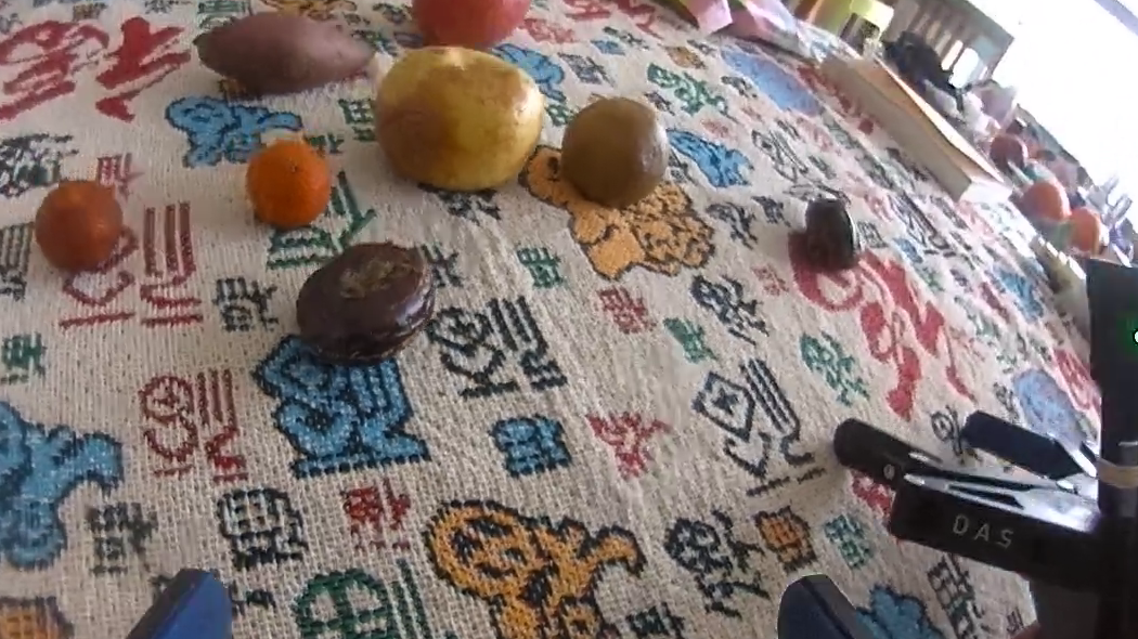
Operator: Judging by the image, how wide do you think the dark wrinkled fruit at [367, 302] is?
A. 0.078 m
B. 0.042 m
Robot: B
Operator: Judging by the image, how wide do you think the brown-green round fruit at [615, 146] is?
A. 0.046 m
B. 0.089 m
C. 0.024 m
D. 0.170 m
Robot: A
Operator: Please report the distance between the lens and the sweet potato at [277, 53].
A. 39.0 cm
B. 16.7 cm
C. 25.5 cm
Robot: C
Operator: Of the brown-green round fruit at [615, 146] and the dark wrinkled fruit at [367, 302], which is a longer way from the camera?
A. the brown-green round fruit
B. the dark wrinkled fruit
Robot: A
